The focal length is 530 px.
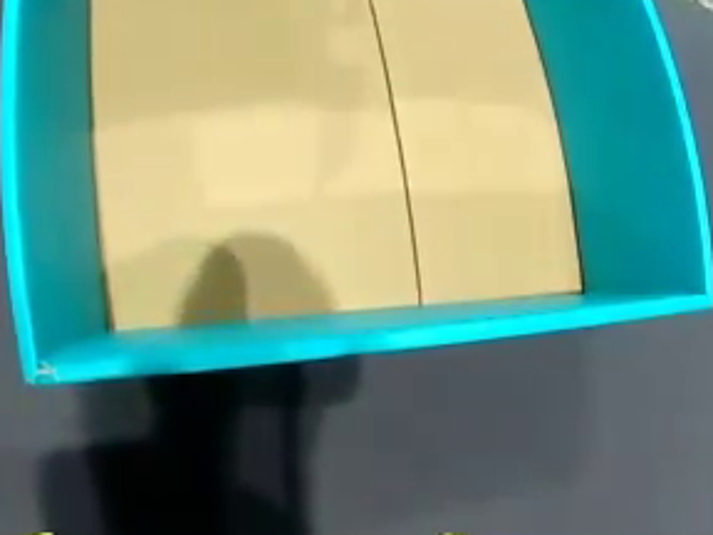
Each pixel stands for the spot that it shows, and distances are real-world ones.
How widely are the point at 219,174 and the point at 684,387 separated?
46.0 cm

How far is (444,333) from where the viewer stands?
22.0 cm

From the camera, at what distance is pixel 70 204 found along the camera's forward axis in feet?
0.837

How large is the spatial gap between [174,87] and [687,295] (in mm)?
350

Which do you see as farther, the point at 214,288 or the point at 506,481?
the point at 506,481

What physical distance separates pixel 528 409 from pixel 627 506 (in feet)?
0.548

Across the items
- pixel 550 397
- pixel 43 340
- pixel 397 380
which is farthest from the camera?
pixel 550 397

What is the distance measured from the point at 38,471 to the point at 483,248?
0.359 meters

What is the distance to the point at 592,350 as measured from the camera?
1.327ft

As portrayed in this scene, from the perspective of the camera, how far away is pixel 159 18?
332 mm

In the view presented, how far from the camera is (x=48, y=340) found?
0.196 meters

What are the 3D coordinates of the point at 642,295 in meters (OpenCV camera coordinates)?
(0.189, 0.011, 0.307)

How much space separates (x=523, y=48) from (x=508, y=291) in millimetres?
206

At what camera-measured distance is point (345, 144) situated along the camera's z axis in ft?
1.178

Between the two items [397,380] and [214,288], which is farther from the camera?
[397,380]

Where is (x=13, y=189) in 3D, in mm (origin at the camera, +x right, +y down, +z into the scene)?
(-137, -37, 180)

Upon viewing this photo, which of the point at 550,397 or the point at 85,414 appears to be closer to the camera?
the point at 85,414

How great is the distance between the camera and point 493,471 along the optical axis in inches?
14.80

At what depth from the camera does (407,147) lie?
0.370m

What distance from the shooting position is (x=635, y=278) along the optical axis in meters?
0.341

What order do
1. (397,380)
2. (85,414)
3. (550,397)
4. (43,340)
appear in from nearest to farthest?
1. (43,340)
2. (85,414)
3. (397,380)
4. (550,397)

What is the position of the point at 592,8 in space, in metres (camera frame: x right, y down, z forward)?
(0.186, -0.198, 0.334)

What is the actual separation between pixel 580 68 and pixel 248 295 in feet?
1.008
